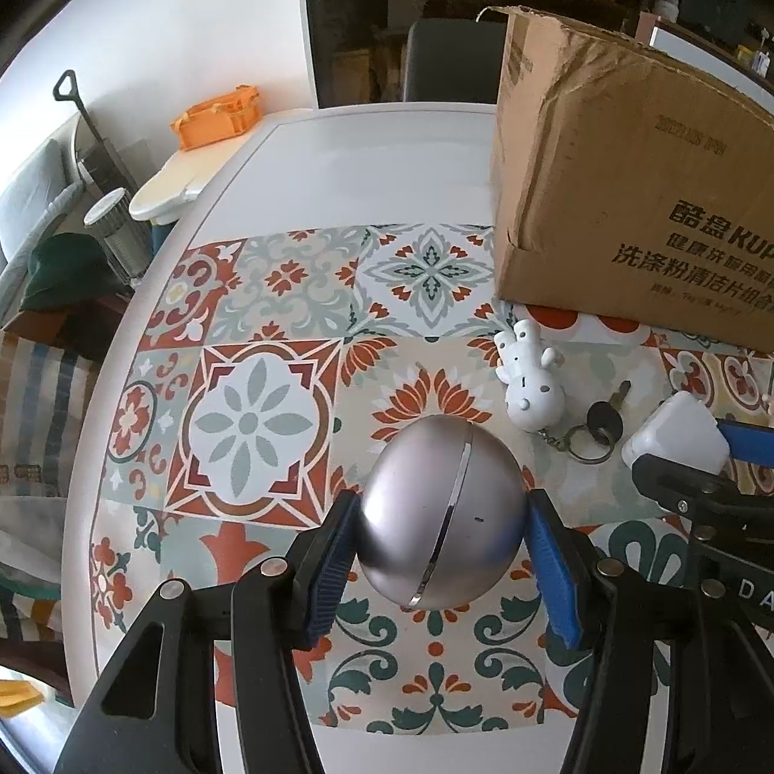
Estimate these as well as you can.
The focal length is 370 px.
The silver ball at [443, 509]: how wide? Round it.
around 5 cm
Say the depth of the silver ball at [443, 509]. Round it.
around 10 cm
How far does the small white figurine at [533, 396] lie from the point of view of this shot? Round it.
around 15 cm
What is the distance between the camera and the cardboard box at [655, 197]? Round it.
around 11 cm
